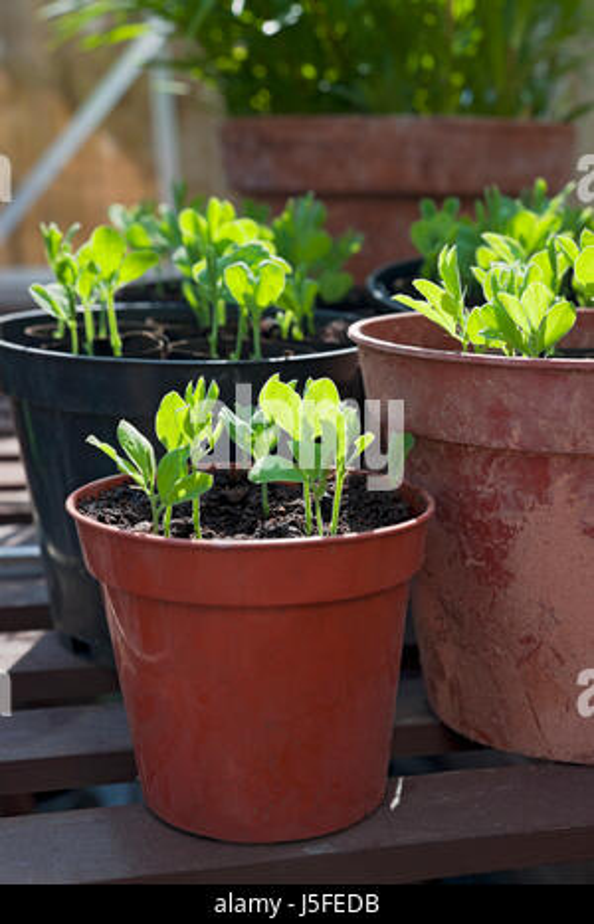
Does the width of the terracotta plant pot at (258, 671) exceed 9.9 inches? No.
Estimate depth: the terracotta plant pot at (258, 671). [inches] 22.2 inches.
